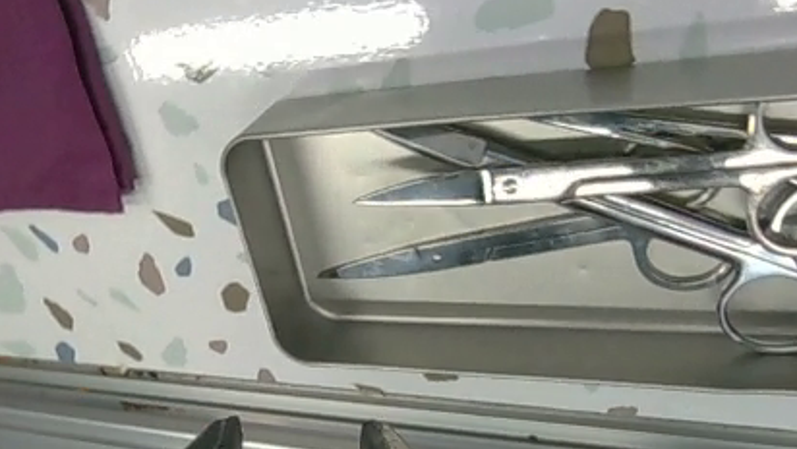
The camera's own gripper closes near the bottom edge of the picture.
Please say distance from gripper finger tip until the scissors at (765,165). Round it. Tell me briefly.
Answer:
15cm in a straight line.
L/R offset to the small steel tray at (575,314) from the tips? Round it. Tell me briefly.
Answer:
Roughly 9cm right.
